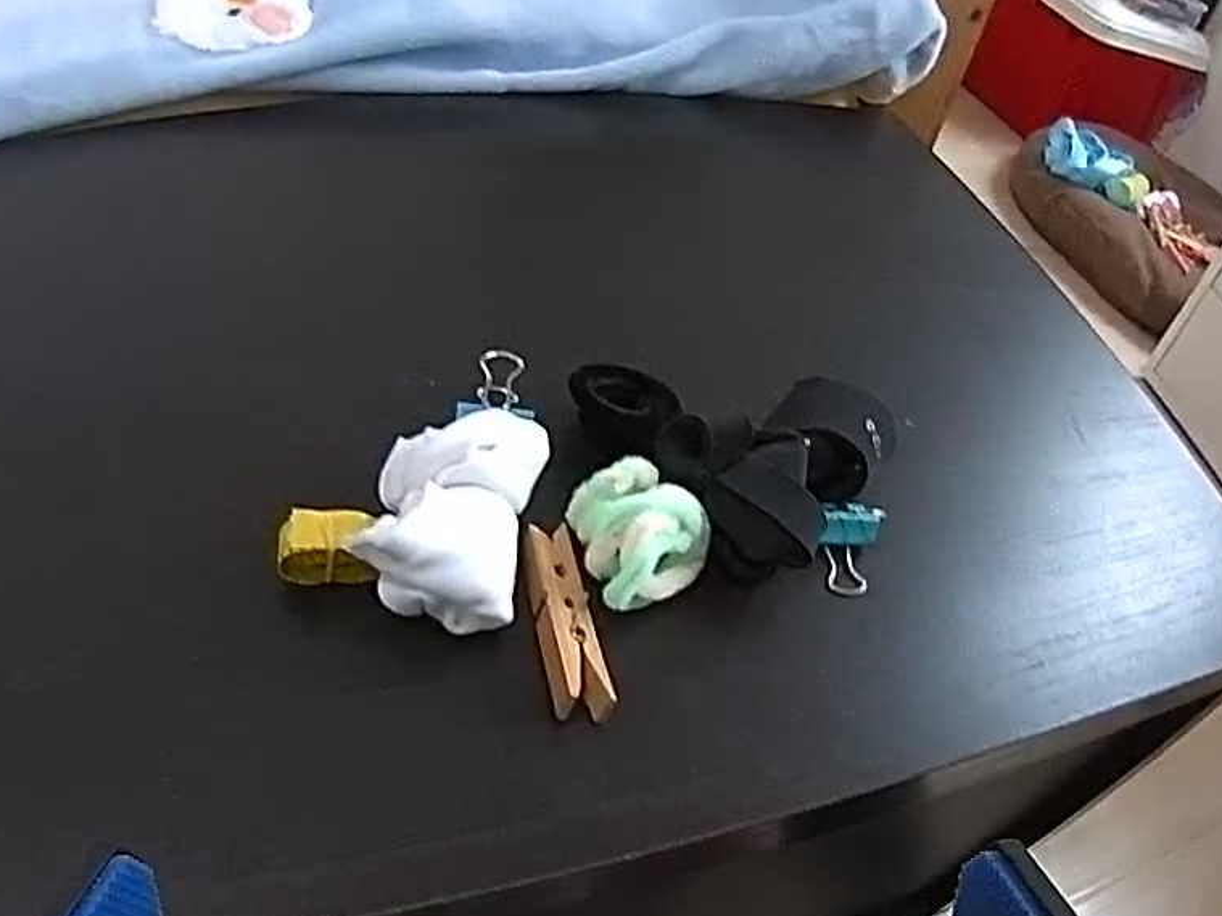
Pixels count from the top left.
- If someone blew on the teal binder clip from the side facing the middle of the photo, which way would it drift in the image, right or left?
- Right
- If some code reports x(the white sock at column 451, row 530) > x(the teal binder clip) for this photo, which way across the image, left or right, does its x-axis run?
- Left
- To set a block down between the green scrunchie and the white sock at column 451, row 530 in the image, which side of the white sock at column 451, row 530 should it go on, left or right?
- Right
